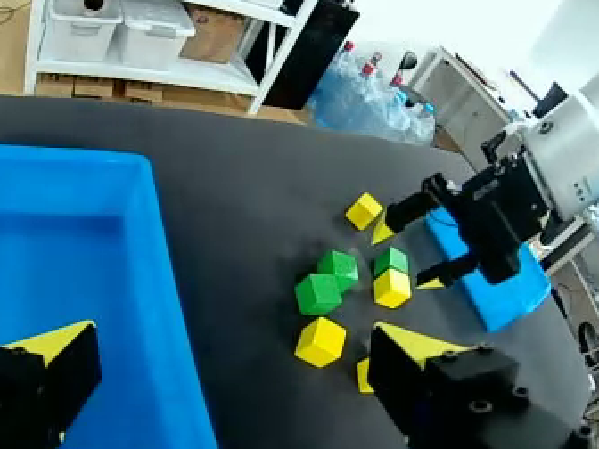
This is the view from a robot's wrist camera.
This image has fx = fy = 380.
(1) I want to know how far point (514, 22) is from the camera. Report lengths in m.
Solution: 2.55 m
(2) I want to know how far point (254, 132) is from the camera. Report lengths in m.
Solution: 0.49 m
(3) I want to know how far point (229, 0) is from the camera. Report lengths in m.
Solution: 1.29 m
(4) I want to know how far point (0, 75) is from the camera. Report lengths in m.
Solution: 1.14 m
(5) I want to know how far point (243, 143) is from the camera. Report lengths in m.
Solution: 0.47 m
(6) I want to know how far point (216, 52) is from the camera. Report lengths in m.
Solution: 1.63 m
(7) Estimate the camera's range to point (81, 65). Report lengths in m.
Solution: 1.21 m
